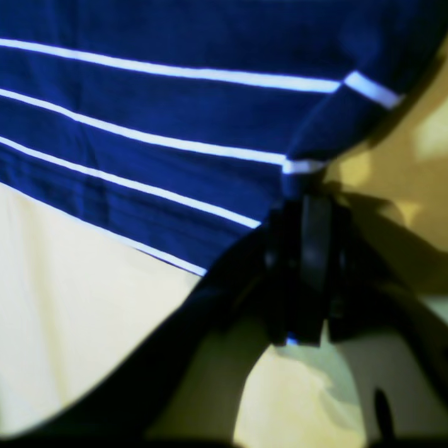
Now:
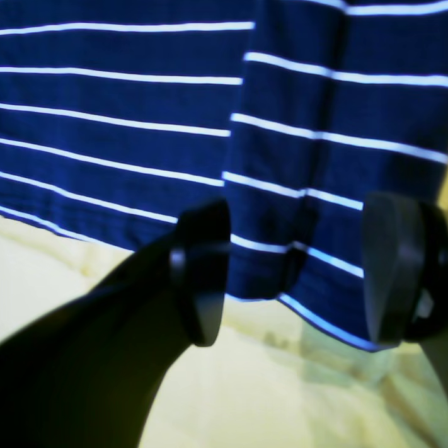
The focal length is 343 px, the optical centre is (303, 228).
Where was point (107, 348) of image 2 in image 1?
on the gripper
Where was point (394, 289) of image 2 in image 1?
on the gripper
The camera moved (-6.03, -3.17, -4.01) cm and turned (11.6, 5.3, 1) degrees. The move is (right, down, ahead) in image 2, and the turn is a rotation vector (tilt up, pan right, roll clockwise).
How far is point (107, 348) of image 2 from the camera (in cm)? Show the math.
In image 1: it moves with the camera, so can't triangulate
Estimated depth ≈ 6.5 cm
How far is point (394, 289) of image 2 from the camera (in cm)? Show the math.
In image 1: it moves with the camera, so can't triangulate
Estimated depth ≈ 7.9 cm
